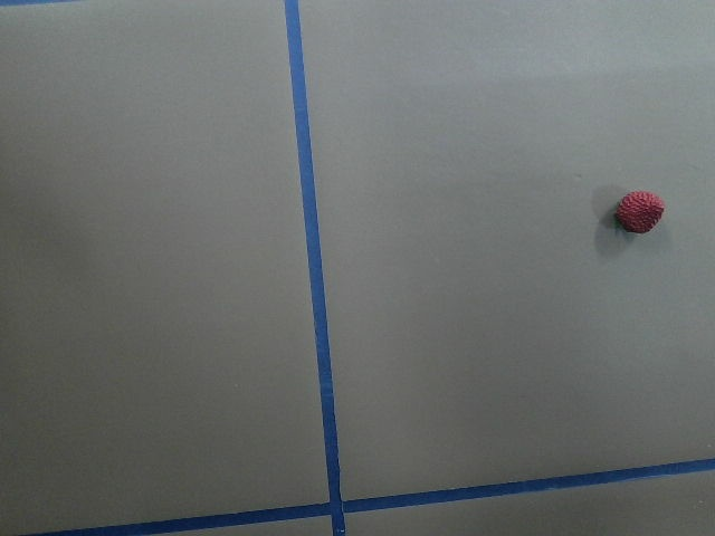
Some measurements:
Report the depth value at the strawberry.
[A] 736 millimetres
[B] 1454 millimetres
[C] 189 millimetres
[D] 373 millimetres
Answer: D
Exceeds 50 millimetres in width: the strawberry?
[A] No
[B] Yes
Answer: A
